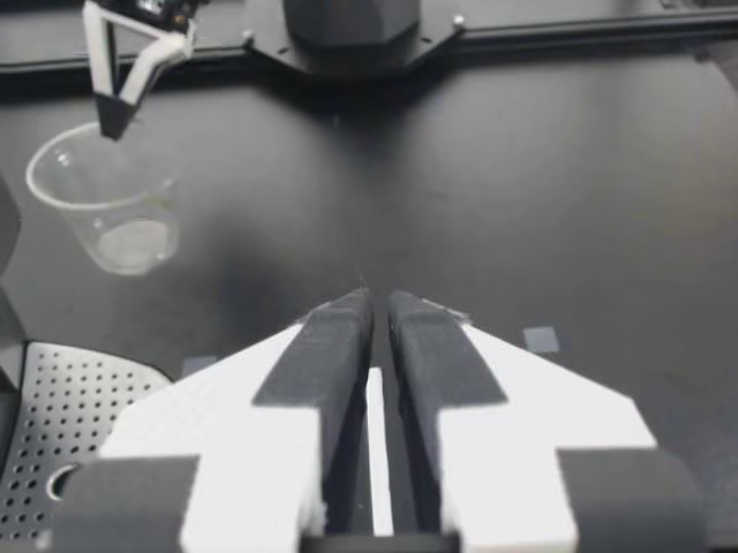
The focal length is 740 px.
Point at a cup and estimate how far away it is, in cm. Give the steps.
Position in the image: (111, 189)
Endpoints: (63, 133), (173, 252)
Size in pixels = √((173 - 63)² + (252 - 133)²) = 162 px
Actual size ≈ 10.2 cm
Distance = focal length · actual size / size in pixels = 740 · 10.2 / 162 = 46.6 cm
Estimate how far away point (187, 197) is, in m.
0.542
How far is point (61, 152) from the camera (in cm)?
46.7
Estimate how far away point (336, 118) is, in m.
0.596
